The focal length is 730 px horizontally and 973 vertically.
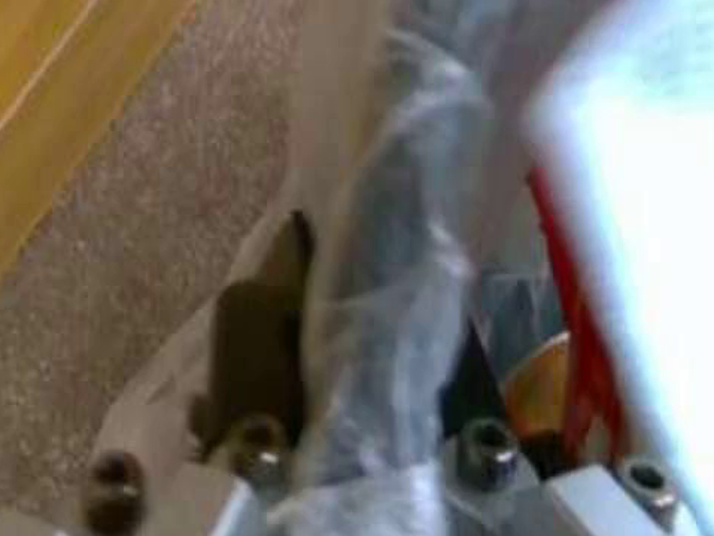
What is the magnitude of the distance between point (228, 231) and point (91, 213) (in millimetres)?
60

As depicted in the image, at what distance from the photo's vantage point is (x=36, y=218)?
0.288 meters

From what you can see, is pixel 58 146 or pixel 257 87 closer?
pixel 58 146

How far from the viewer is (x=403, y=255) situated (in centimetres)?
10.8

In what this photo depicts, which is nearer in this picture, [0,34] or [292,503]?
[292,503]

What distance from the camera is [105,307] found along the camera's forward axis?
11.86 inches

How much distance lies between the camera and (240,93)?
1.094 feet

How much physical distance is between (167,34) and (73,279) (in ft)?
0.297

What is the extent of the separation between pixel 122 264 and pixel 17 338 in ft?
0.163

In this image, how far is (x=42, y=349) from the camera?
0.291 meters

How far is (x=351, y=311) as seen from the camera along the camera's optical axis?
109 mm

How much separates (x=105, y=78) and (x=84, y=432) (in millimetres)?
110

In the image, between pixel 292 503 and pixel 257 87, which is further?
pixel 257 87

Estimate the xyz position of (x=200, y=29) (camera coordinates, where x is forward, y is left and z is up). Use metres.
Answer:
(0.330, 0.072, 0.083)

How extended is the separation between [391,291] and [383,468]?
0.064ft

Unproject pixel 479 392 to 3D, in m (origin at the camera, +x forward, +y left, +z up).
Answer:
(0.110, -0.018, -0.014)

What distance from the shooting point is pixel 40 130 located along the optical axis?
246 mm

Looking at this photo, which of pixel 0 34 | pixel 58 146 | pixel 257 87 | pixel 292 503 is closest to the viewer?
pixel 292 503

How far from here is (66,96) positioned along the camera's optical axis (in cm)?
25.1

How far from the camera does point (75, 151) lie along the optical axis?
0.949ft

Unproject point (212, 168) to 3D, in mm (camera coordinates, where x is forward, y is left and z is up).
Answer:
(325, 66, 34)

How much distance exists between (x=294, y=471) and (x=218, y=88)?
248mm

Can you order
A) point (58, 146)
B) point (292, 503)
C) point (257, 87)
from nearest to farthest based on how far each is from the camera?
point (292, 503)
point (58, 146)
point (257, 87)
